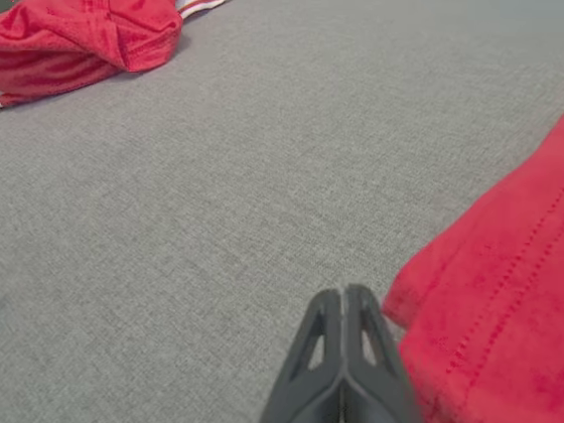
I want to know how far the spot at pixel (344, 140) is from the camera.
23.0 cm
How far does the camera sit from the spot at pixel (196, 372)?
16.1 cm
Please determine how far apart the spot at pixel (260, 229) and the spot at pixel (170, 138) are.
10.2 cm
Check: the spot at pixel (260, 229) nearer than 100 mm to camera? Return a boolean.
false
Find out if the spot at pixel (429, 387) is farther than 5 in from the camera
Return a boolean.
false
